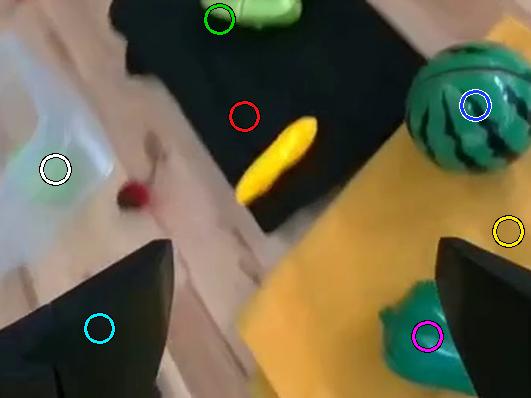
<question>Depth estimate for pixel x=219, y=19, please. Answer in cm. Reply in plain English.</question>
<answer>35.4 cm from the camera.</answer>
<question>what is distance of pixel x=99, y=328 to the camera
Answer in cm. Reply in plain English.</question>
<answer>Pixel x=99, y=328 sits about 7.1 cm away.</answer>
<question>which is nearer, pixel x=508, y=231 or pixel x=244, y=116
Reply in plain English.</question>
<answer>It looks like pixel x=508, y=231 is nearer.</answer>
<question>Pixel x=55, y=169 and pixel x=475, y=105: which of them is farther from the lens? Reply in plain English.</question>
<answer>Pixel x=55, y=169.</answer>
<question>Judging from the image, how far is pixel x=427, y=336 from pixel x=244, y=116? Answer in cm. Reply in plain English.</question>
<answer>Best guess: 17.7 cm.</answer>
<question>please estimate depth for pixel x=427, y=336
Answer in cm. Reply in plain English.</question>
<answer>Around 22.9 cm.</answer>
